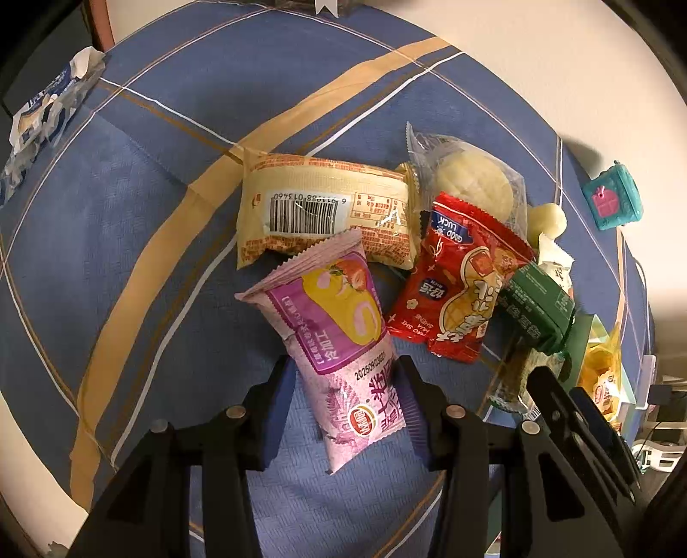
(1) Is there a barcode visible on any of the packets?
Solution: Yes, there is
(2) The pink snack packet at (343, 339) is it farther from camera than the blue checked cloth at (128, 206)? Yes or no?
Solution: no
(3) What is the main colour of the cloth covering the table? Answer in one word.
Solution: Blue
(4) What depth would a depth sensor at the camera report for the spot at (428, 307) in inches? No need to be exact.
Solution: 5 inches
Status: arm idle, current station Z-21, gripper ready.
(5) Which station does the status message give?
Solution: Z-21
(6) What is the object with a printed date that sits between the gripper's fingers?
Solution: A wrapped snack packet
